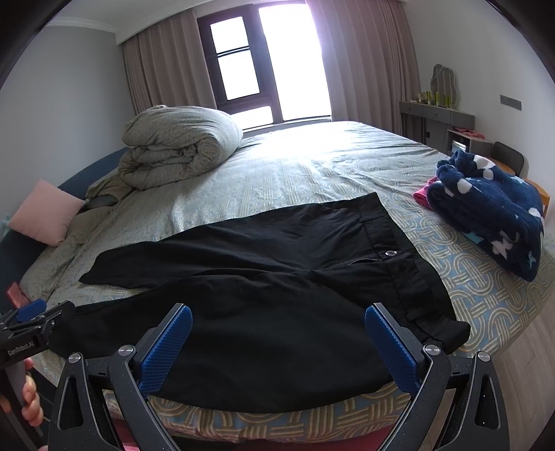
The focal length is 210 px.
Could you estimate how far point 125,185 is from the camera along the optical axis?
1.019 metres

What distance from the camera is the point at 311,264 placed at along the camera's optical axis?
313 millimetres

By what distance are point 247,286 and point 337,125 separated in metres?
1.572

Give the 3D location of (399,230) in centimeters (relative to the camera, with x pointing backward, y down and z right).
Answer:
(-33.9, -2.2, 21.5)

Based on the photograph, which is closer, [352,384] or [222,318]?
[352,384]

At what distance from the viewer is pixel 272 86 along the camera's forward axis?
7.360ft

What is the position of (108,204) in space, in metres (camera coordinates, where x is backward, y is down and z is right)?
(-0.941, -0.221, -0.986)

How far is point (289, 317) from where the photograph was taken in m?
0.238

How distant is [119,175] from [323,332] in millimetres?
1393

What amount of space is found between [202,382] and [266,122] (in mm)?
2895

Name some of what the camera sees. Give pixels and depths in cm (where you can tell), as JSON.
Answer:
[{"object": "grey dresser", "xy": [437, 117], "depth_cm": 142.6}, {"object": "waist button", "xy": [390, 253], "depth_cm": 29.0}, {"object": "navy spotted blanket", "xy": [492, 208]}, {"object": "pink cloth", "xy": [424, 193]}]

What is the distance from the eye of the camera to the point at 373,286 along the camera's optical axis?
245 mm

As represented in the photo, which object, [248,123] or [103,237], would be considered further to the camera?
[248,123]

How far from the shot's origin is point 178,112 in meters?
0.901

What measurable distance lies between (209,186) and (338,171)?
0.481 metres

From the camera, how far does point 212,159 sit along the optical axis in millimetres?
931

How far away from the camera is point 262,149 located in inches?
43.57

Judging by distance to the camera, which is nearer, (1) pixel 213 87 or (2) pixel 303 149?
(2) pixel 303 149
